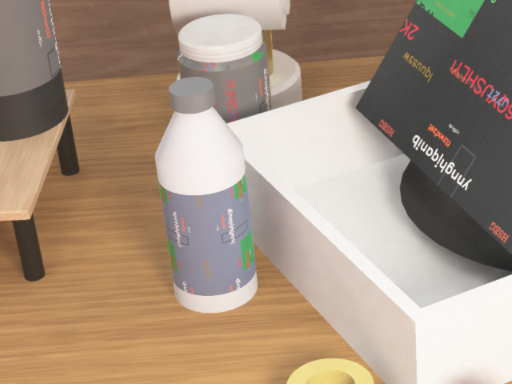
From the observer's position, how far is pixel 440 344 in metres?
0.79

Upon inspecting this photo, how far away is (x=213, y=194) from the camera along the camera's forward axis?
87.9 cm

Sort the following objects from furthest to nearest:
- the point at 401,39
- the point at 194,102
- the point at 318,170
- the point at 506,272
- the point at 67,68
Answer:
1. the point at 67,68
2. the point at 318,170
3. the point at 401,39
4. the point at 506,272
5. the point at 194,102

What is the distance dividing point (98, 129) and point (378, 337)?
45.0 centimetres

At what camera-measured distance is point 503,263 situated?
3.002ft

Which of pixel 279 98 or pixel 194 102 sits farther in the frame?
pixel 279 98

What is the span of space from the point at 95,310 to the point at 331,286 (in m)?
0.18

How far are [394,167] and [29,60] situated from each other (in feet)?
1.02

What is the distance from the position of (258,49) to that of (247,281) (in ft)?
0.74

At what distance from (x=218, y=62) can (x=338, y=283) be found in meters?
0.26

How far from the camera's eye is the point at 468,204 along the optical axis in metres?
0.91

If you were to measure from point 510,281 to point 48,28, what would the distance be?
43.1cm

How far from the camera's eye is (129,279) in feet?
3.20

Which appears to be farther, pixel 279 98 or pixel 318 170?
pixel 279 98

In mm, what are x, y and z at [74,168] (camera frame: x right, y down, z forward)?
(-157, -20, 1119)

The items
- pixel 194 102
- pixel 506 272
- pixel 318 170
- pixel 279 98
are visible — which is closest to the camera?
pixel 194 102

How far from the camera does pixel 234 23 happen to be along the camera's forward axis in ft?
3.52

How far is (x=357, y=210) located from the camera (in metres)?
1.02

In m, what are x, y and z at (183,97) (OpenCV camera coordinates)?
(-0.048, -0.063, 0.858)

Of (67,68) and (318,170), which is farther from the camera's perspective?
(67,68)

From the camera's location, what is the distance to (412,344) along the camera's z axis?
787 mm

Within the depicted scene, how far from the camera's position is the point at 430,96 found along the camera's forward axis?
0.96m

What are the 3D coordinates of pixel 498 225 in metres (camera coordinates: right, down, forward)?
(0.165, 0.023, 0.880)
